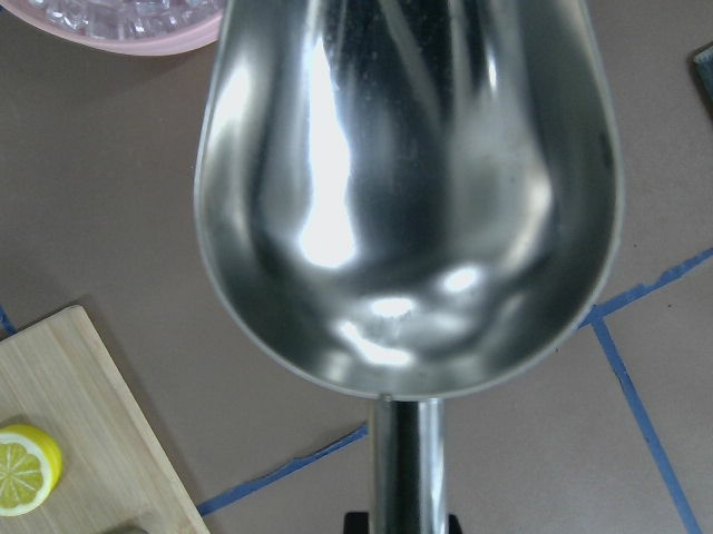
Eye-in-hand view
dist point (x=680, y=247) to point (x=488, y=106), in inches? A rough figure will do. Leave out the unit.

15

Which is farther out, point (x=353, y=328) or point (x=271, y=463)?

point (x=271, y=463)

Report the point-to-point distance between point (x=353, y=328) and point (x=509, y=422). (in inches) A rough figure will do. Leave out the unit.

13

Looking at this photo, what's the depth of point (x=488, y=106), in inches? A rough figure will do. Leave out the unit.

4

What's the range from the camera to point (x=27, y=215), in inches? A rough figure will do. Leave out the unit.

15

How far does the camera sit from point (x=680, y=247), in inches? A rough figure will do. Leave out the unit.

16

